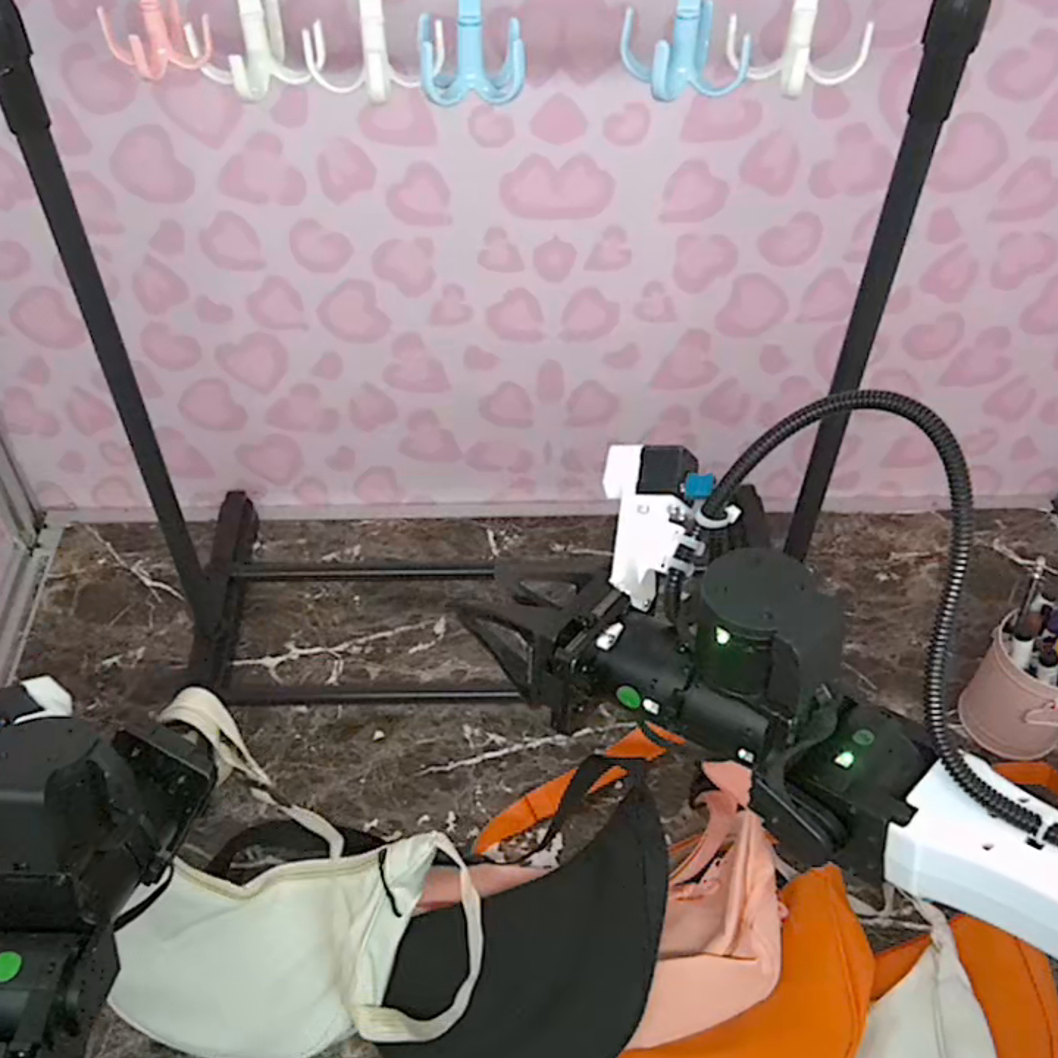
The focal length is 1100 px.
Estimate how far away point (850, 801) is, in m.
0.541
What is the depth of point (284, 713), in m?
1.066
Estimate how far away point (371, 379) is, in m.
1.139
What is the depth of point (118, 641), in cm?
112.5
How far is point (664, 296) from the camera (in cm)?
107.1
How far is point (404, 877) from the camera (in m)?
0.822
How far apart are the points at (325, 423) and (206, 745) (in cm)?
52.7
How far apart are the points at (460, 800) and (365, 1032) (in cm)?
23.9
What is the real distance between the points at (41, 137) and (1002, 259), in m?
0.842
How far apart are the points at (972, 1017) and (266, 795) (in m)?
0.549
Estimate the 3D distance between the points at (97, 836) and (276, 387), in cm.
66.4
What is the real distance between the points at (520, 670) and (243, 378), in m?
0.606
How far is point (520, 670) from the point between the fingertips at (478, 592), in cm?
6.2
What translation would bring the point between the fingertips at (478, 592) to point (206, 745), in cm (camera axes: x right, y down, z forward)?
-18.3, 10.2, 4.1
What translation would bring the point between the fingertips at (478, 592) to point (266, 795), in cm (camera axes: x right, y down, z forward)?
-14.8, 14.1, 6.8
